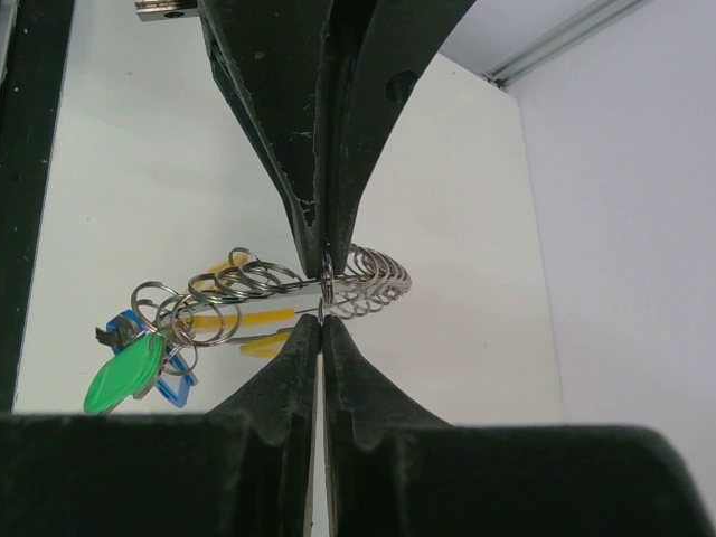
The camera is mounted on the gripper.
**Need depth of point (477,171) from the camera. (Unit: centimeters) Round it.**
approximately 74 centimeters

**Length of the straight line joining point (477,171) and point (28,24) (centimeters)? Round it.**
approximately 58 centimeters

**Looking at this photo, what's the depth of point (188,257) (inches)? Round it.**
approximately 16 inches

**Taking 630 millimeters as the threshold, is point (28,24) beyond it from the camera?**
no

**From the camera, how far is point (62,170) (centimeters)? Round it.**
approximately 36 centimeters

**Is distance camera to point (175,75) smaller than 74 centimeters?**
yes

